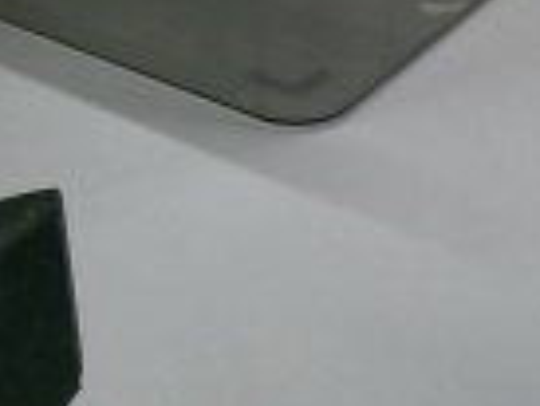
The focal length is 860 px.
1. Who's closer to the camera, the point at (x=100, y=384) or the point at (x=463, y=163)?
The point at (x=100, y=384)
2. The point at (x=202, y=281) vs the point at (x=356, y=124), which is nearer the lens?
The point at (x=202, y=281)
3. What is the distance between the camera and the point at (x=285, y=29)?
Approximately 0.241m
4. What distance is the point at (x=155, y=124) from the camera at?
Approximately 0.268m
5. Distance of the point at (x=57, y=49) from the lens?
Approximately 0.306m
